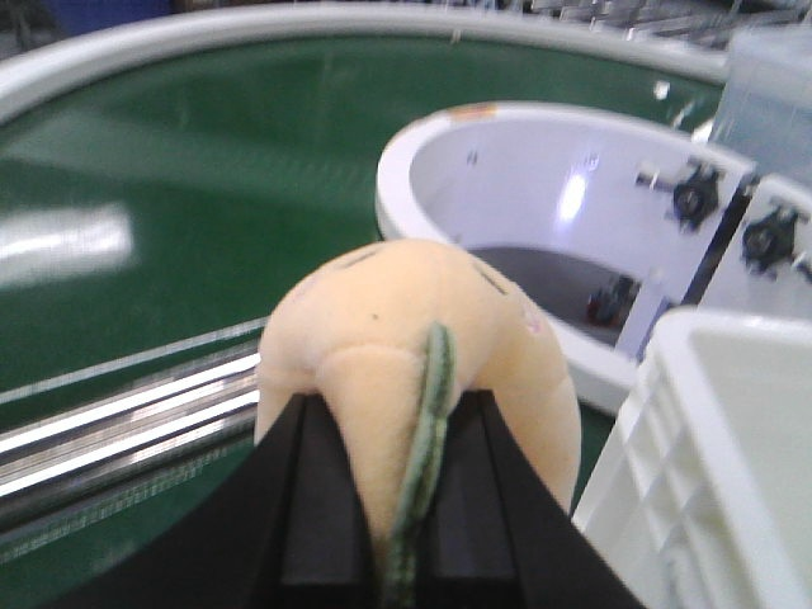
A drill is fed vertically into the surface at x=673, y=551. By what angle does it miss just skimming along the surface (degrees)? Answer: 1
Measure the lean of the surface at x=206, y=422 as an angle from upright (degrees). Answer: 86
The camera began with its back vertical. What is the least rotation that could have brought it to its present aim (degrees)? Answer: 38
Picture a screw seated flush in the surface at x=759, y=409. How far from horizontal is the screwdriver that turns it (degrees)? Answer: 4
